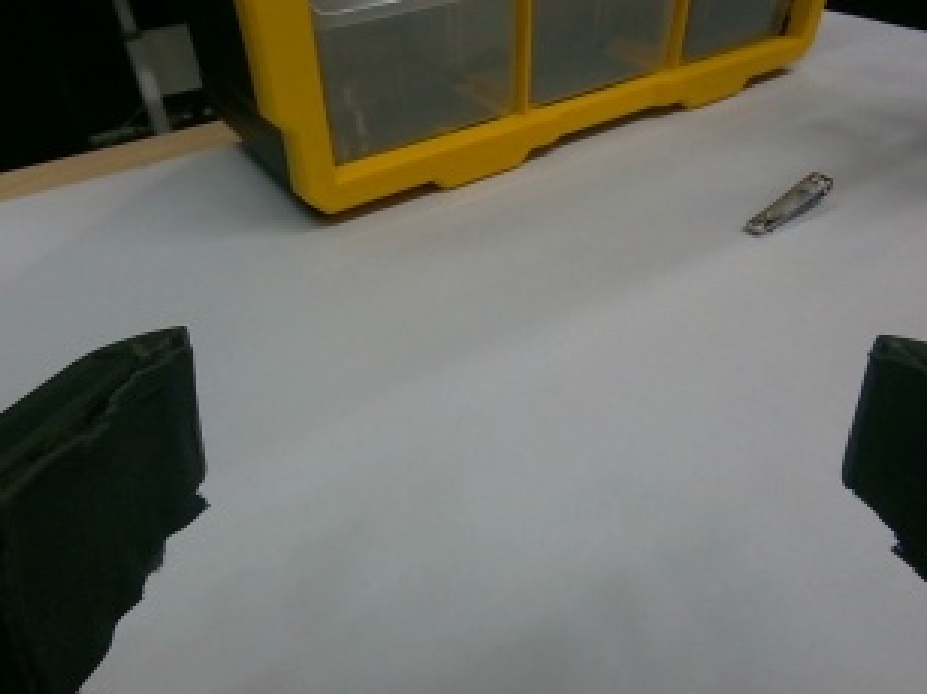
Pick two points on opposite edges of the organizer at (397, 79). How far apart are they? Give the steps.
Real span ≈ 33.6 cm
Opposite edges: (209, 92), (735, 92)
Apparent span = 735 − 209 = 526 px
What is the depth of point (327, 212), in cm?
31.5
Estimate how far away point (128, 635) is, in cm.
16.6
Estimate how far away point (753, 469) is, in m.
0.203
